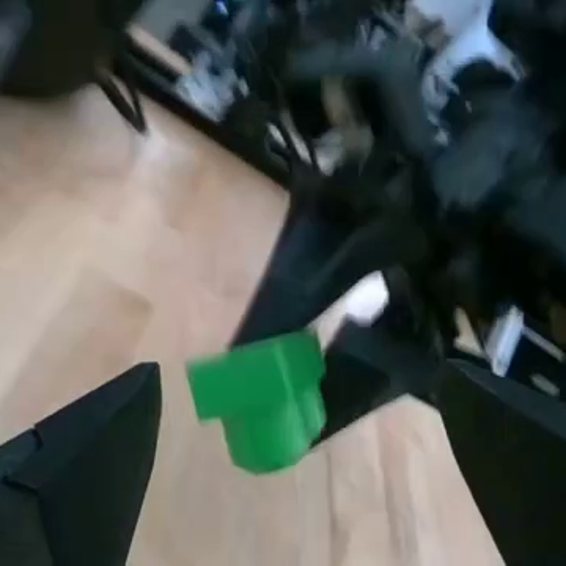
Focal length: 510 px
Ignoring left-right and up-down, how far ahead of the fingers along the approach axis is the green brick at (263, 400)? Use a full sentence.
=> The fingertips would draw even with the green brick at (263, 400) after a forward move of 3.5 cm.
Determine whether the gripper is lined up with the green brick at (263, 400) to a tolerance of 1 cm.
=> No.
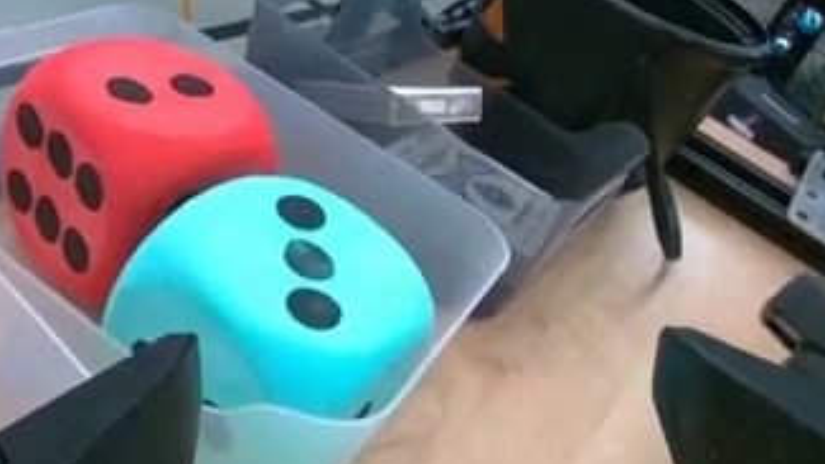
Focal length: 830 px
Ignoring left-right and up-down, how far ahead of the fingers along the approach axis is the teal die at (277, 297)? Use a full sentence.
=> The fingertips would draw even with the teal die at (277, 297) after a forward move of 11.8 cm.
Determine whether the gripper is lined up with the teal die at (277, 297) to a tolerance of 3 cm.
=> No.
